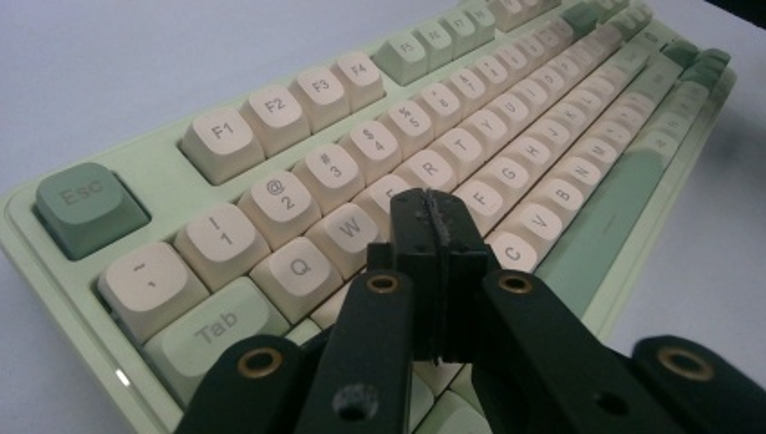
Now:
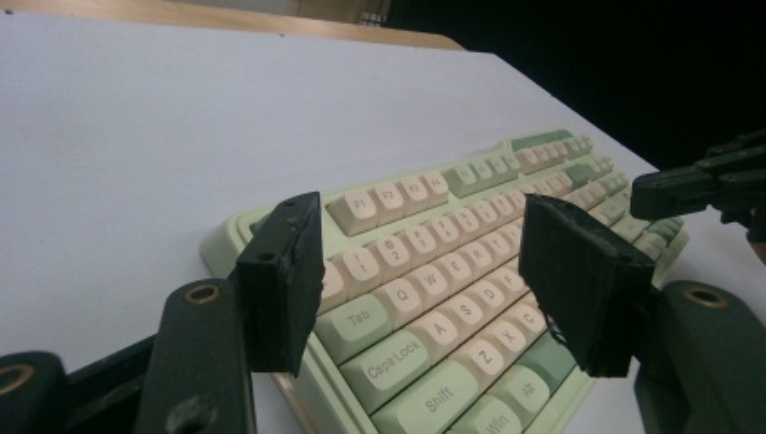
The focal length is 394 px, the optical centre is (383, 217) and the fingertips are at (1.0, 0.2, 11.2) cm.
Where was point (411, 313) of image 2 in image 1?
[317, 292]
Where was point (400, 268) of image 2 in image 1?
[297, 221]
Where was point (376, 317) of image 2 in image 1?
[250, 318]
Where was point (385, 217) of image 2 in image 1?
[277, 141]
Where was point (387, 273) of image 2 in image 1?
[275, 235]
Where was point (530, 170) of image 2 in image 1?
[511, 25]
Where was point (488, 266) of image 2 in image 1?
[448, 184]
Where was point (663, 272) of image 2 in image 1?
[707, 129]
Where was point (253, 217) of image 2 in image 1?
[27, 197]
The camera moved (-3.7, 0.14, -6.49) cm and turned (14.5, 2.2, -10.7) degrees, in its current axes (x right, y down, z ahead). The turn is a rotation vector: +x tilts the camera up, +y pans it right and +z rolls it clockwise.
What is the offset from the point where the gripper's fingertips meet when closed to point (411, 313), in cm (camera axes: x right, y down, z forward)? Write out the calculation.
In image 1: (317, 292)
Lens distortion: small
Without the rotation = (317, 292) rotated by (-14.5, -2.2, 10.7) degrees = (271, 387)
Disparity in x = 271 - 411 = -140 px
Pixels from centre = 271 - 383 = -112 px
Depth = (focal length × move right - pixels from centre × move ahead) / disparity = (394 × (-3.7) - (-112) × (-6.49)) / (-140) = (-1457.8 - 726.88) / (-140) = -2184.68 / (-140) = 15.6 cm
Right of the camera = (x - centre x) × depth / focal length = (411 - 383) × 15.6 / 394 = 1.1 cm
Down from the camera = (y - centre y) × depth / focal length = (313 - 217) × 15.6 / 394 = 3.8 cm
Offset = (right, down, depth) - fingertips = (1.1, 3.8, 15.6) - (1.0, 0.2, 11.2) = (0.1, 3.6, 4.4) cm
Between the fingers? no
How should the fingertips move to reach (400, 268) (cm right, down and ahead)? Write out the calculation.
In image 1: (297, 221)
Lens distortion: small
Without the rotation = (297, 221) rotated by (-14.5, -2.2, 10.7) degrees = (269, 305)
Disparity in x = 269 - 400 = -131 px
Pixels from centre = 269 - 383 = -114 px
Depth = (focal length × move right - pixels from centre × move ahead) / disparity = (394 × (-3.7) - (-114) × (-6.49)) / (-131) = (-1457.8 - 739.86) / (-131) = -2197.66 / (-131) = 16.8 cm
Right of the camera = (x - centre x) × depth / focal length = (400 - 383) × 16.8 / 394 = 0.7 cm
Down from the camera = (y - centre y) × depth / focal length = (268 - 217) × 16.8 / 394 = 2.2 cm
Offset = (right, down, depth) - fingertips = (0.7, 2.2, 16.8) - (1.0, 0.2, 11.2) = (-0.3, 2.0, 5.6) cm
Between the fingers? no
